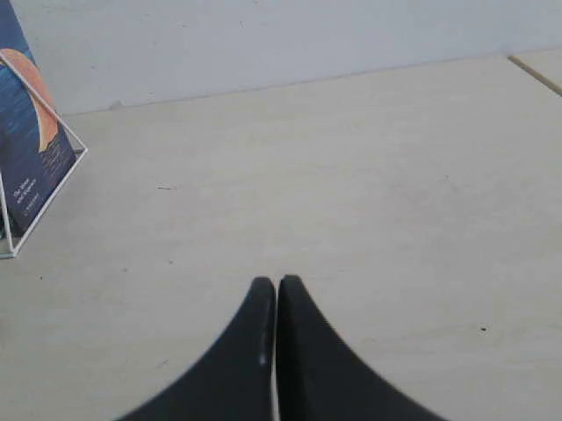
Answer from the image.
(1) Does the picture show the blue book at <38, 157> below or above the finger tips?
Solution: above
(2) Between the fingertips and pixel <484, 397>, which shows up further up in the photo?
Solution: the fingertips
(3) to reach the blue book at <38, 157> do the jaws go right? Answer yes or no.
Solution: no
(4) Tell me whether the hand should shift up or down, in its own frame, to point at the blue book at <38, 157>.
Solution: down
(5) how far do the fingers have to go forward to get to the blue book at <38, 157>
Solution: 34.5 centimeters
